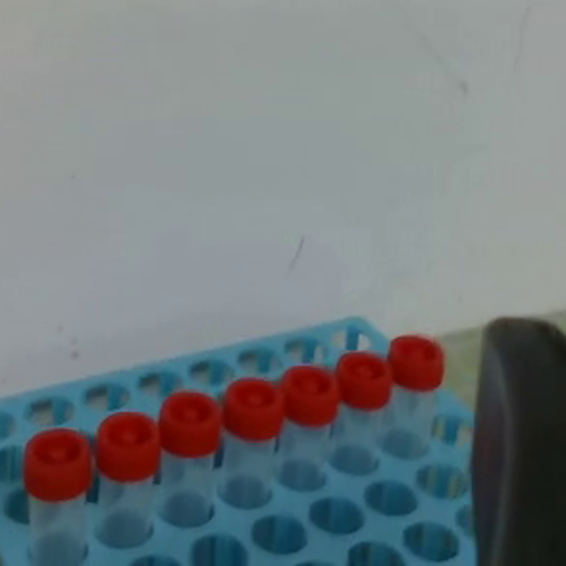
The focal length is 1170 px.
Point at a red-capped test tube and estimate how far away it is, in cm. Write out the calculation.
Position in the image: (191, 420)
Edges: (190, 391), (190, 526)
Span in pixels = 526 - 391 = 135 px
Physical span ~ 6.7 cm
Distance = focal length * physical span / span in pixels = 1170 * 6.7 / 135 = 58.1 cm
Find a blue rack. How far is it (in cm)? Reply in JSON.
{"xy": [395, 516], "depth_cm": 59.9}
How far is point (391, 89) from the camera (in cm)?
72.2
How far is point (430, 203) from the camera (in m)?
0.772
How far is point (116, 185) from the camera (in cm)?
66.0
